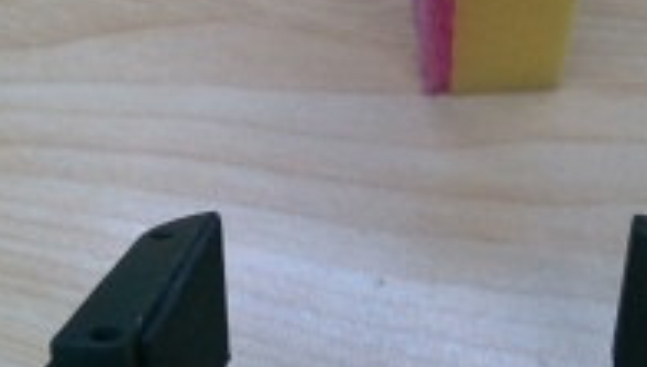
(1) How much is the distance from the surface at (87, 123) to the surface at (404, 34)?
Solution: 7.9 cm
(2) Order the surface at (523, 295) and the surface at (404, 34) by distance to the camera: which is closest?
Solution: the surface at (523, 295)
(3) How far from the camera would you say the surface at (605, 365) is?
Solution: 12.5 cm
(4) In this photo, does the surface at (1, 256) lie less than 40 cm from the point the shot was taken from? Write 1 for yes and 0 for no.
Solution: 1
